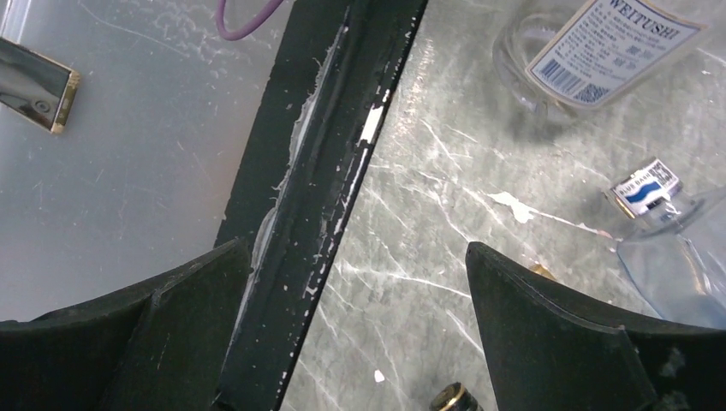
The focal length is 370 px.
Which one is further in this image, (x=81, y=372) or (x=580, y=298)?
(x=580, y=298)

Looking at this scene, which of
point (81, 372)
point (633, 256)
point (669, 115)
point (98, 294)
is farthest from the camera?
point (98, 294)

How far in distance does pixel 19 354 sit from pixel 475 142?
0.28 m

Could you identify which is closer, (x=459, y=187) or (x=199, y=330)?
(x=199, y=330)

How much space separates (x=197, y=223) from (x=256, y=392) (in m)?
0.17

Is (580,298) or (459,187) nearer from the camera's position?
(580,298)

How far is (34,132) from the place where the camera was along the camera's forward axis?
45.3cm

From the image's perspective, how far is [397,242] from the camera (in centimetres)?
30.8

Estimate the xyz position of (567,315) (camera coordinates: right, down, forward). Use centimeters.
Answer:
(4.0, 2.2, 7.4)

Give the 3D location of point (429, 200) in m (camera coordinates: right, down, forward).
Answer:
(0.048, -0.002, 0.302)

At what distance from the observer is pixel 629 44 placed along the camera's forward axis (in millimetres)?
178

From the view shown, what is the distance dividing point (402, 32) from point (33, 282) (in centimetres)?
50.9

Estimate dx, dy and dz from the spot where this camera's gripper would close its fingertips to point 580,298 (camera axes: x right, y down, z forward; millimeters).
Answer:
(55, 4, -63)

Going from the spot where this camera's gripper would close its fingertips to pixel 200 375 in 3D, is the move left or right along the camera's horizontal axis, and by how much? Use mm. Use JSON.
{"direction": "left", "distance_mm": 44}

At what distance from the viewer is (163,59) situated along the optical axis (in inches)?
15.47

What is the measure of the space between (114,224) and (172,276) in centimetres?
37.8

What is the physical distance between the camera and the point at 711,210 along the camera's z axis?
0.19 meters

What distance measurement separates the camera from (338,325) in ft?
1.05

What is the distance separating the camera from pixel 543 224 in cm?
27.5

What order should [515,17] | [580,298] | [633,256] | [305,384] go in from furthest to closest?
[305,384]
[515,17]
[633,256]
[580,298]

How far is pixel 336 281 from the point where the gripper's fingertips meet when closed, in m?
0.18

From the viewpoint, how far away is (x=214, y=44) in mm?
372

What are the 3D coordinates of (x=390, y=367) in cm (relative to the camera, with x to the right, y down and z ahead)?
(1.7, 13.5, 30.5)

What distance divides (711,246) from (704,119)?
0.380 ft

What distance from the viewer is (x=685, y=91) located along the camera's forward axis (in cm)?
25.0

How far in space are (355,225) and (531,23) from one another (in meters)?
0.21

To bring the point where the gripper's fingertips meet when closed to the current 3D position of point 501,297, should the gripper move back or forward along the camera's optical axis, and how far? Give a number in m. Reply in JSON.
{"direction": "back", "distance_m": 0.042}
